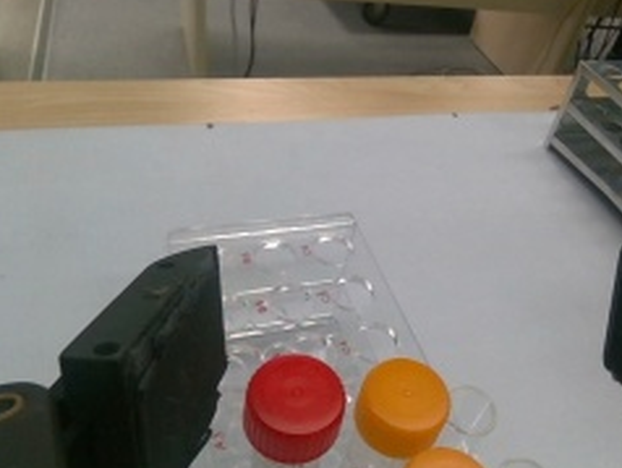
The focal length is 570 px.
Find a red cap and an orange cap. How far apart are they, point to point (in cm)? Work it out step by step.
Red cap: at (294, 409), depth ≈ 11.4 cm
Orange cap: at (401, 409), depth ≈ 12.5 cm
Gap in the image plane ≈ 2.3 cm
Depth gap = 12.5 - 11.4 = 1.1 cm
Straight-line distance = √(gap in the image plane² + depth gap²) = √(2.3² + 1.1²) = 2.5 cm
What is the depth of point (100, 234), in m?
0.310
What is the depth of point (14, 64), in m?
1.662
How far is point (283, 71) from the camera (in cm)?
184.7
